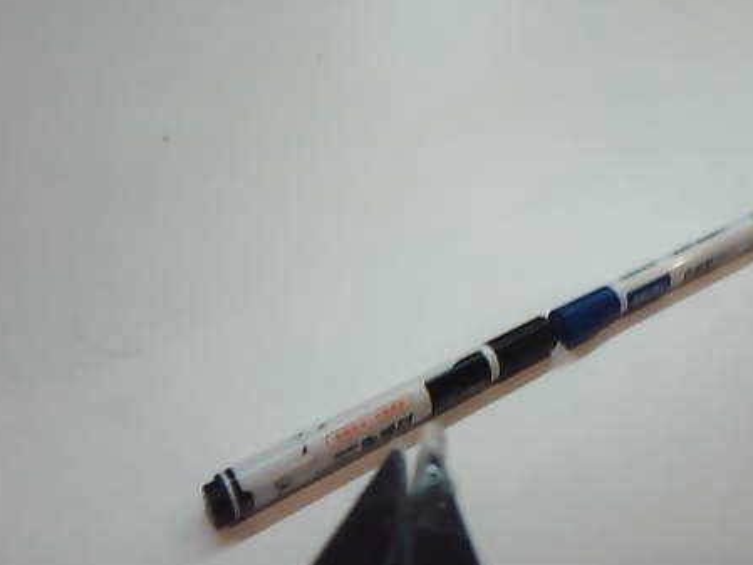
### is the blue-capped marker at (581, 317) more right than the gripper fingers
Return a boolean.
true

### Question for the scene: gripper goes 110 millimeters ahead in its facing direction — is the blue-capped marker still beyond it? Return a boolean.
true

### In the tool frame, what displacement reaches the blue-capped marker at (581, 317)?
right: 48 millimeters, down: 129 millimeters, forward: 189 millimeters

